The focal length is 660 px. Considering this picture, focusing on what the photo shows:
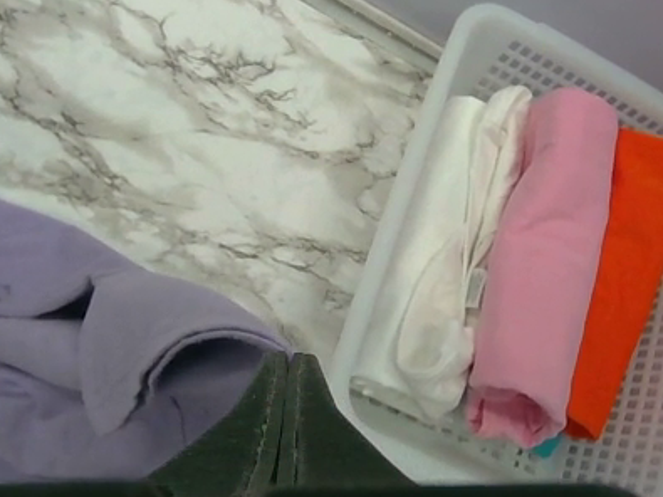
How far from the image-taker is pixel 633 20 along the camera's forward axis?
52.4 cm

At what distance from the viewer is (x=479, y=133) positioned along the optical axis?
50.3 centimetres

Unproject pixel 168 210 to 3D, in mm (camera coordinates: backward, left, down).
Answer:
(-494, 122, -28)

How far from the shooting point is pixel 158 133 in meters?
0.508

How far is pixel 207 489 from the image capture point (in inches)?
2.92

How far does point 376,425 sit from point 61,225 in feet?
0.877

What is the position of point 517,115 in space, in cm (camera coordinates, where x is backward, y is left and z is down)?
(-51.6, -14.3, -10.2)

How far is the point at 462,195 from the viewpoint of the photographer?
497 mm

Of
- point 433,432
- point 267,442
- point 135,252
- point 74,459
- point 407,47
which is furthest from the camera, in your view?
point 407,47

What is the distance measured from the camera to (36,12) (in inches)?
19.83

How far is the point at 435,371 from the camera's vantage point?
420 millimetres

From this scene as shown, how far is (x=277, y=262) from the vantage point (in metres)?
0.509

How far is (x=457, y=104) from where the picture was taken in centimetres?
50.9

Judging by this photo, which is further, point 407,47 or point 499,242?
point 407,47

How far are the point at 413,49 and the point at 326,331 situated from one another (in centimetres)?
27.6

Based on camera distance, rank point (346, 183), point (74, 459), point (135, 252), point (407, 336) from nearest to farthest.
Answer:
point (74, 459)
point (407, 336)
point (135, 252)
point (346, 183)

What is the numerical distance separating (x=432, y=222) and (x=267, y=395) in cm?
37.8

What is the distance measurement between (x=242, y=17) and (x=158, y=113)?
117 mm

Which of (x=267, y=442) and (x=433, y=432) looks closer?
(x=267, y=442)

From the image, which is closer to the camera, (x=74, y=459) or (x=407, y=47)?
(x=74, y=459)

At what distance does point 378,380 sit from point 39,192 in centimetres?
27.4

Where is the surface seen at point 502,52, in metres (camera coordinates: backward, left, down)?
(-0.531, -0.135, -0.154)

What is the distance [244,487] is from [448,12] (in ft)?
1.883
